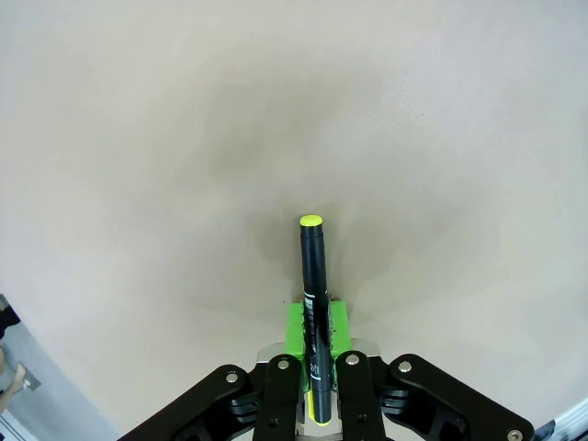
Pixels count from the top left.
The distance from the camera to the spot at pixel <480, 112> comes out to 12.0 cm.
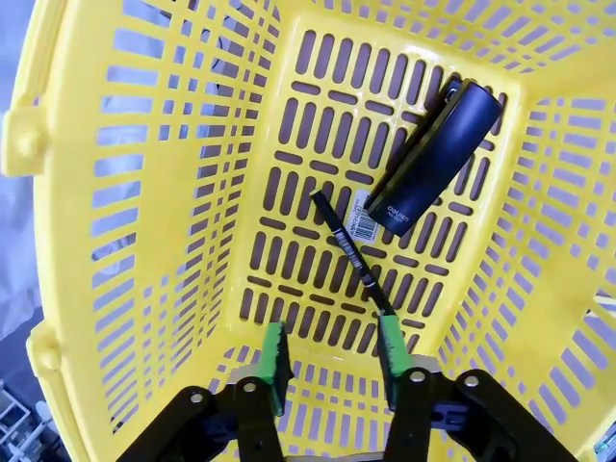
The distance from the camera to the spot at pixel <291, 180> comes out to 26.1 cm.
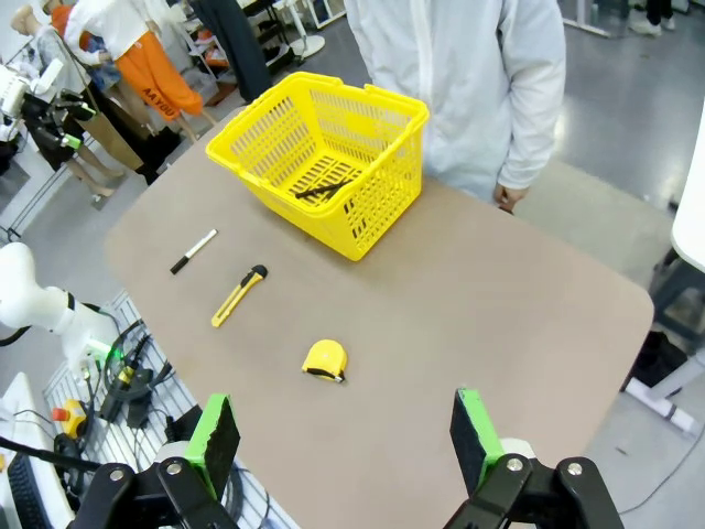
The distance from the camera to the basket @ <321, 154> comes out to 85.6 cm.
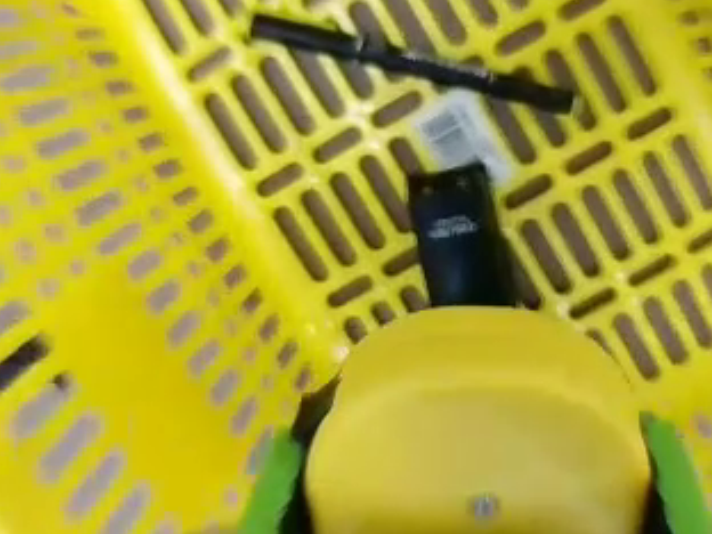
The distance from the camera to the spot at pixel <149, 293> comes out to 26.5 cm.
